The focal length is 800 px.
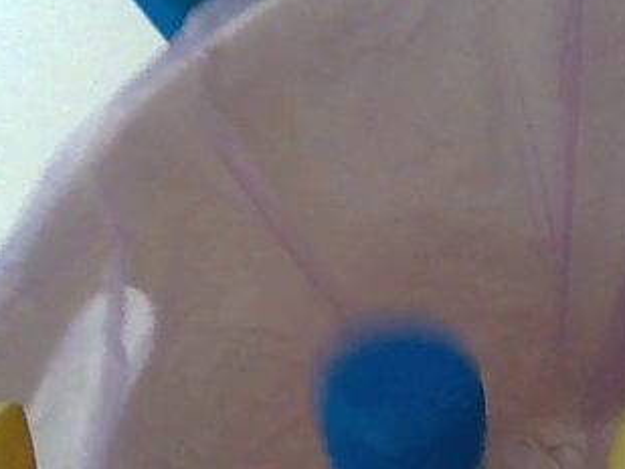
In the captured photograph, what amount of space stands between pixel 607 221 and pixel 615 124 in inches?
1.85

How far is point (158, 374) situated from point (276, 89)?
79 millimetres

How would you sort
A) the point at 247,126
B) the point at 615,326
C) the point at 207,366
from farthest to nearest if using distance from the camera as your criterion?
the point at 615,326 → the point at 207,366 → the point at 247,126

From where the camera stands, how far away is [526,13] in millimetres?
190

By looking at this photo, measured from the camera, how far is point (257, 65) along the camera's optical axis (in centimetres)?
19.0

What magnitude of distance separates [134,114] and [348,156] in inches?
2.65

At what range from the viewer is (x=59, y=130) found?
0.294 metres

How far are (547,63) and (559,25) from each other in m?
0.014

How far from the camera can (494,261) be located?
0.273m

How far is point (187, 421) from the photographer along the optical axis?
221 mm

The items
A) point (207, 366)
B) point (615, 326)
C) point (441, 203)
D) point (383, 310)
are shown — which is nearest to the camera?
point (207, 366)

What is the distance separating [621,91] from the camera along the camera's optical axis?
20.8 centimetres

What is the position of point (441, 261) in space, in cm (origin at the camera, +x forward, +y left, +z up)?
(26.7, -4.3, -0.9)

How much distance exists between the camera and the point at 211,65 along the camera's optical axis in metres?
0.184

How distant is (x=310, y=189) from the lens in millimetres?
223

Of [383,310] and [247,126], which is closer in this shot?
[247,126]

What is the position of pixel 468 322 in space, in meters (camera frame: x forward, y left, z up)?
(0.294, -0.057, -0.032)

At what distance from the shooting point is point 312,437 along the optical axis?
10.79 inches

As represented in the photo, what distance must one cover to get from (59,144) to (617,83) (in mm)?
200

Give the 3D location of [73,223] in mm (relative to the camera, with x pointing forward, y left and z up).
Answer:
(177, 53, 3)

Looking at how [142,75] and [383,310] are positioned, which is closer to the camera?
[142,75]

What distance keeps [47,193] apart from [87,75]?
11.6 centimetres

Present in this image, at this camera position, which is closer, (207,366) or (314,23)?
(314,23)
